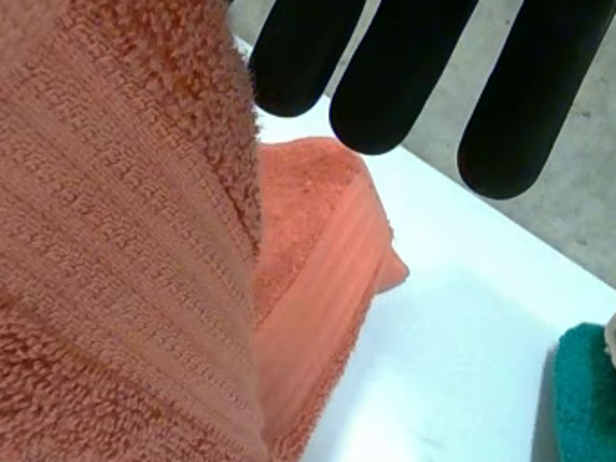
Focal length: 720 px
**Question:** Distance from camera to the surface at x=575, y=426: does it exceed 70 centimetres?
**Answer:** no

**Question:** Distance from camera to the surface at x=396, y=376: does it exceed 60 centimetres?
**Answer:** no

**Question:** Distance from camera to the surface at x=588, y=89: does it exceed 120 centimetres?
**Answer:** no

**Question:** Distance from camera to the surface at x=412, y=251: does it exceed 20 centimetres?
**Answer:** yes

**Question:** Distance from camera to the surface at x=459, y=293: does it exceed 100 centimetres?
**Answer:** no

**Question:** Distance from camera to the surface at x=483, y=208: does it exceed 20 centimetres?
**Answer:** yes

